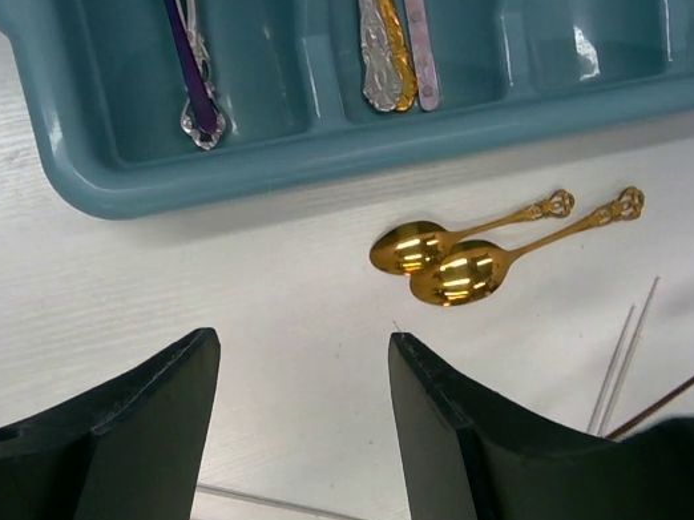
The depth of the spot at <343, 249> is 344 mm.
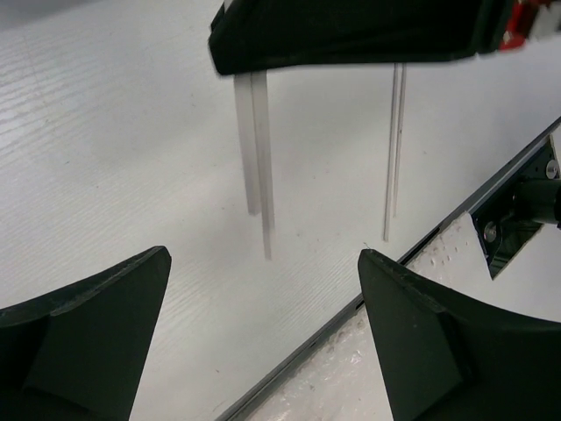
The depth of the spot at <560, 269> is 579 mm.
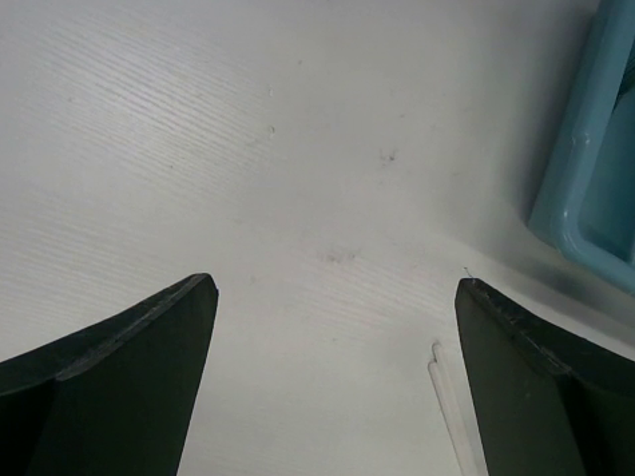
The depth of the spot at <163, 133> is 343 mm.
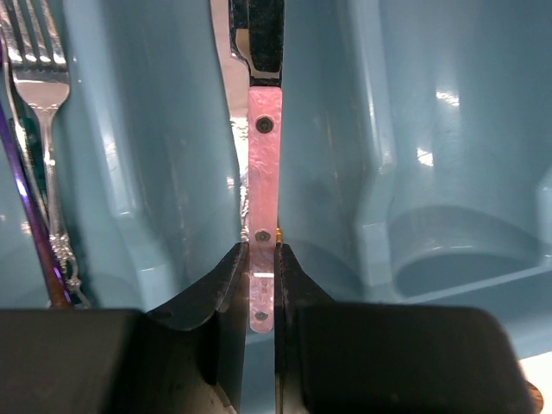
The depth of the spot at <50, 281> is 195 mm.
